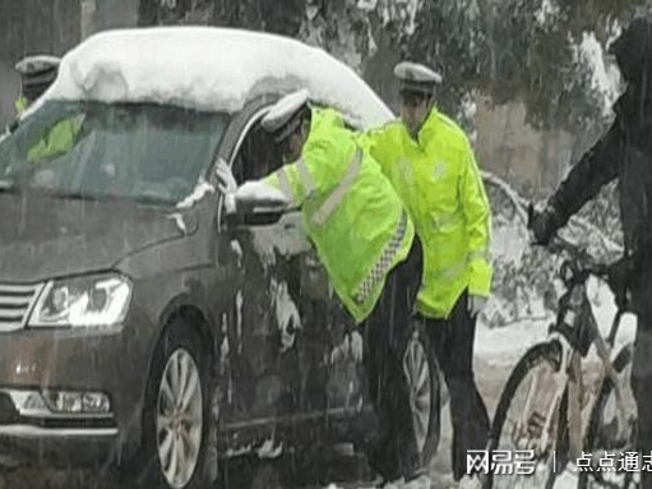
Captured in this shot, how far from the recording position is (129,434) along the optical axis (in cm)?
1496

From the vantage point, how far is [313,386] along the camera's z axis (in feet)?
56.5

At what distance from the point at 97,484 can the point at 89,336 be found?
1.60 m

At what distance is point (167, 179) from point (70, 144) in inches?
30.7

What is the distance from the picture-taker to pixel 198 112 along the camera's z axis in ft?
55.5

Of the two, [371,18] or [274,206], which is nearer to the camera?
[274,206]

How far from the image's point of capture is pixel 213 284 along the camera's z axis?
15840 mm

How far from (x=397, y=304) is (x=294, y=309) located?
0.47 metres

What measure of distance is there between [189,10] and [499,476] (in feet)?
10.2

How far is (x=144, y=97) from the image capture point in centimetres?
1723

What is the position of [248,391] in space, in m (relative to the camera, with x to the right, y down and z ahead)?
(-0.34, 0.64, 16.50)

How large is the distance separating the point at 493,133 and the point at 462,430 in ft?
7.45

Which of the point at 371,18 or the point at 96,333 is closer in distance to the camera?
the point at 96,333

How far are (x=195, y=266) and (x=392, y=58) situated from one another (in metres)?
3.69

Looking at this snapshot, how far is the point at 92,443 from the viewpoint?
15.0 meters

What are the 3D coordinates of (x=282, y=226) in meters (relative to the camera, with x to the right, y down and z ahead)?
(-0.19, -0.08, 16.66)

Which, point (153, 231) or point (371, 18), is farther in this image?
point (371, 18)

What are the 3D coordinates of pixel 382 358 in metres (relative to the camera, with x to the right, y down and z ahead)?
(0.25, 0.51, 17.00)

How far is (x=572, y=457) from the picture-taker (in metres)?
16.0

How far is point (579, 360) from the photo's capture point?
51.0 feet

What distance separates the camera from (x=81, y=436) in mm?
14930
